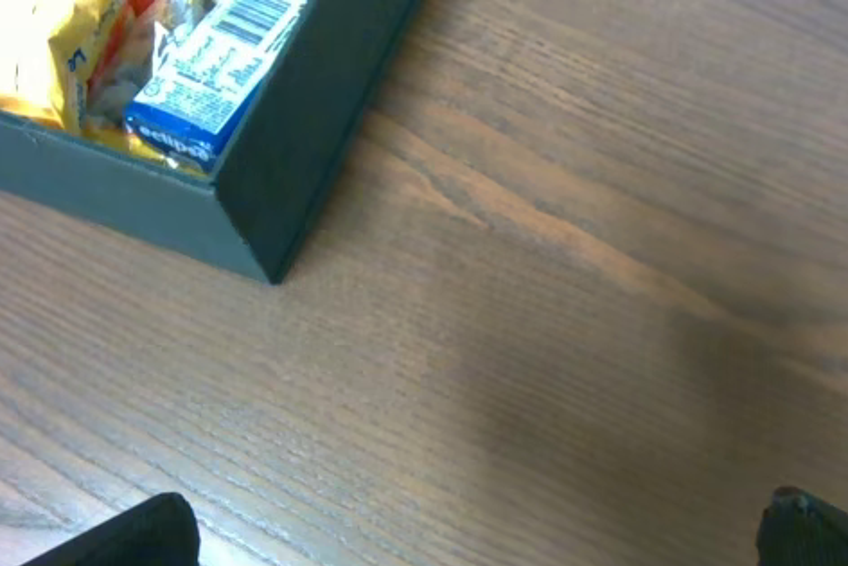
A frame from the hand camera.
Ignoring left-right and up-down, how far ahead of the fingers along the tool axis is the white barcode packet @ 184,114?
5.0 in
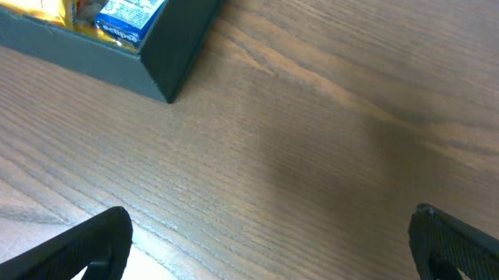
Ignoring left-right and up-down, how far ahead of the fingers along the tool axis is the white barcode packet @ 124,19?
5.0 in
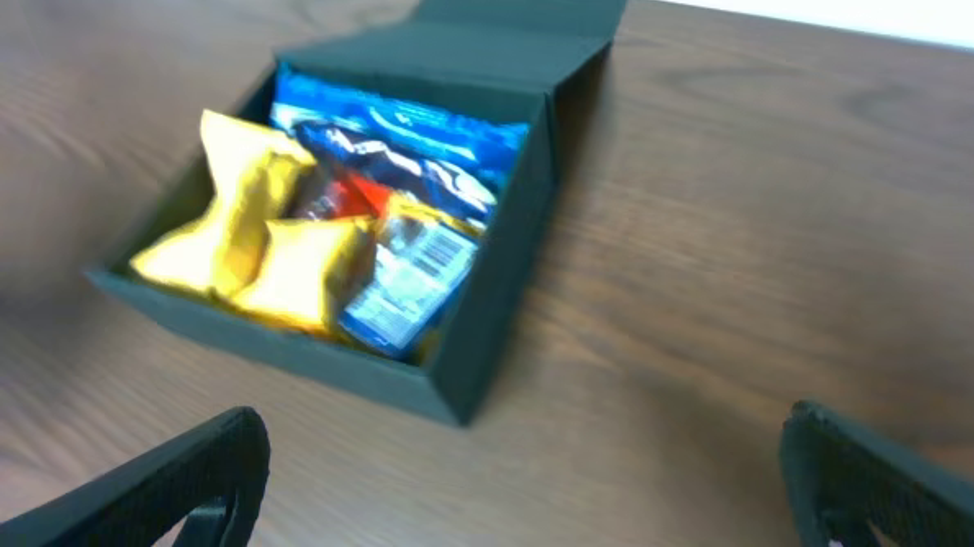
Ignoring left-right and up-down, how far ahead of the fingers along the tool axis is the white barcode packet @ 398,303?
6.0 in
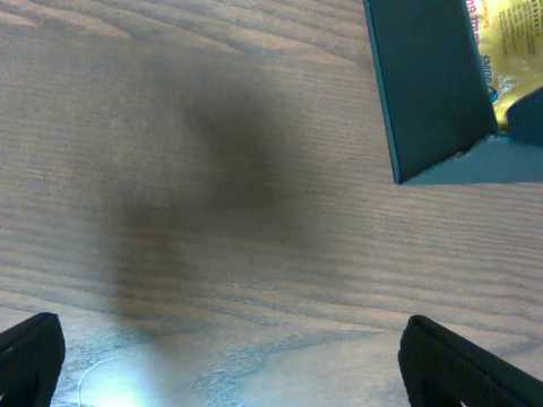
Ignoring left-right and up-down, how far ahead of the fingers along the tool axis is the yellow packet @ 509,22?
5.8 in
